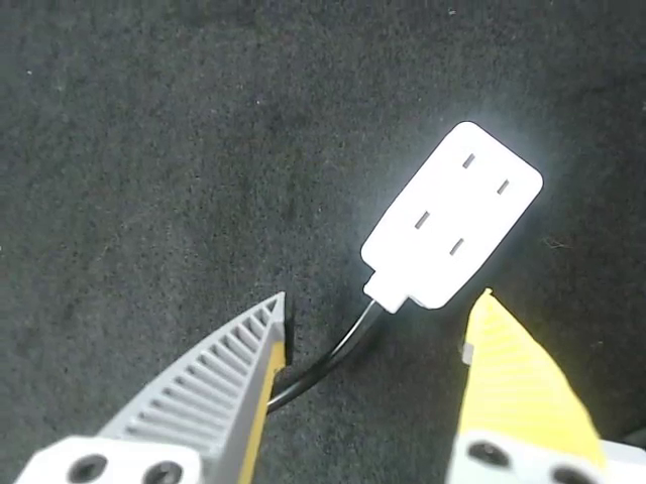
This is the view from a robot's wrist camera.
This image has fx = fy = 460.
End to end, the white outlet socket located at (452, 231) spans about 2.2 inches.
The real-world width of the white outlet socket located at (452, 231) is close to 1.2 inches.
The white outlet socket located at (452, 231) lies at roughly 5.0 inches from the camera.
